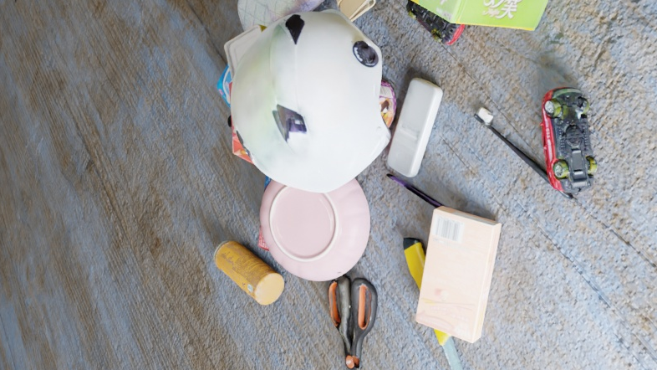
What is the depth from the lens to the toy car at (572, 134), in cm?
87.8
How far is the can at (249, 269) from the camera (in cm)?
132.8
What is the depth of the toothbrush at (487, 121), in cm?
94.2
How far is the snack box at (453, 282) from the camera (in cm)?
98.6
